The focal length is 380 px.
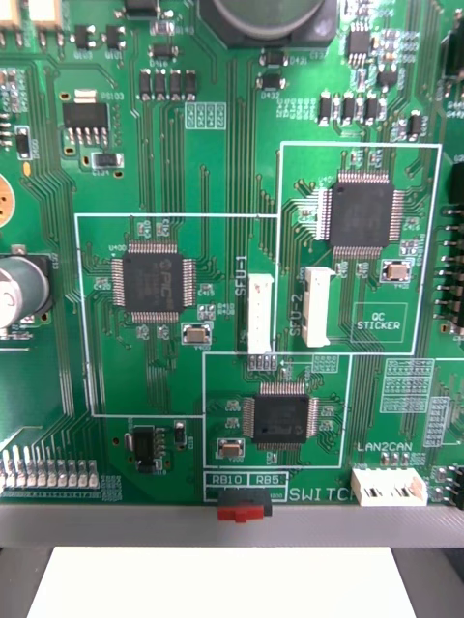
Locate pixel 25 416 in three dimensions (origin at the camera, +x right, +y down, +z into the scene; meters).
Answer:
(-0.037, 0.020, 0.069)

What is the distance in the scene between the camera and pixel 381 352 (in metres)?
0.066

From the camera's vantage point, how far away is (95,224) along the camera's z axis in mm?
60

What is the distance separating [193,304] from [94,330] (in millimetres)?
18

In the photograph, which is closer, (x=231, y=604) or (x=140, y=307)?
(x=140, y=307)

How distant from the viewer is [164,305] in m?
0.063

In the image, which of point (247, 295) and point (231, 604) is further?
point (231, 604)

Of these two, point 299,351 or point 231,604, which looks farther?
point 231,604

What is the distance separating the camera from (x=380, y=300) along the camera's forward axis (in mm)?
64

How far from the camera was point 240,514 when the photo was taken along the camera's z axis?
0.068 m

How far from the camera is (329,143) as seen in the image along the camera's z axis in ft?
0.188

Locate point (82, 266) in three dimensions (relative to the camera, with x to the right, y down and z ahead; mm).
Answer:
(-24, -7, 62)

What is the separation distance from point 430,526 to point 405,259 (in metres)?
0.056

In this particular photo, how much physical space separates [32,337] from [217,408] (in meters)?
0.035

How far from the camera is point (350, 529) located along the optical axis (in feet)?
0.250

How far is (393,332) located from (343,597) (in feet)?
0.870

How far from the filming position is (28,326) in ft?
0.212

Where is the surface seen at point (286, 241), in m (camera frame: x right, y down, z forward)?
(0.010, -0.011, 0.061)

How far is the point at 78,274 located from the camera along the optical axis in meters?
0.062

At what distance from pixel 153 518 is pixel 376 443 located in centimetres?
4.6

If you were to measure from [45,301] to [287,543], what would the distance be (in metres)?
0.067
